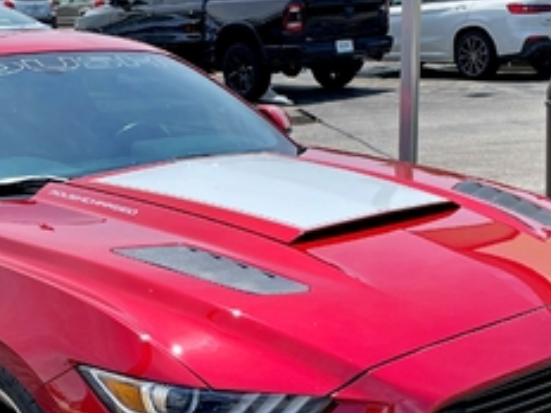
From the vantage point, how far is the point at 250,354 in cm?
269

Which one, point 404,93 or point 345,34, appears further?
point 345,34

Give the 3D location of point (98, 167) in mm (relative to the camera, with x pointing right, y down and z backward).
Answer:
(-592, -130, -3989)

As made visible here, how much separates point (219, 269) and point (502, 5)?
16.5 m

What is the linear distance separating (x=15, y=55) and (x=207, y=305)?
1.96 m

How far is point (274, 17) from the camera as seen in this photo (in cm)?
1678

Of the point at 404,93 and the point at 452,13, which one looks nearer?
the point at 404,93

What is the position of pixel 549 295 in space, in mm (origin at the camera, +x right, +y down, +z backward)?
(705, 231, -3092)

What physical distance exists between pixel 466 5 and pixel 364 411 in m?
17.2

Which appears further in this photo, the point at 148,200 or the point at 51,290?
the point at 148,200

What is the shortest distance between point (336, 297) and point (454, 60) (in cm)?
1703

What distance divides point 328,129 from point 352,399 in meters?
11.7

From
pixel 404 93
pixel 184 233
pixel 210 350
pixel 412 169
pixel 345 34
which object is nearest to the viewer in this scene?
pixel 210 350

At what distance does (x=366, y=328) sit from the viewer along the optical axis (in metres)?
2.78

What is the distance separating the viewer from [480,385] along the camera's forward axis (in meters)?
2.71

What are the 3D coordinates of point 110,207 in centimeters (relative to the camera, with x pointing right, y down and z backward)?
(-49, 0, -353)

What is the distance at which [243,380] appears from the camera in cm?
265

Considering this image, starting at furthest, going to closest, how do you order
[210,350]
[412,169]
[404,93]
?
[404,93], [412,169], [210,350]

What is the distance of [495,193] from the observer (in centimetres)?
393

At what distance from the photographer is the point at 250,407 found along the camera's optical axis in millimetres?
2645

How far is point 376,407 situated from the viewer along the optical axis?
2618 mm

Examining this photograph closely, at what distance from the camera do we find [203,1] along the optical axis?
1738 centimetres

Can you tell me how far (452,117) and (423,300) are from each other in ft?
39.5
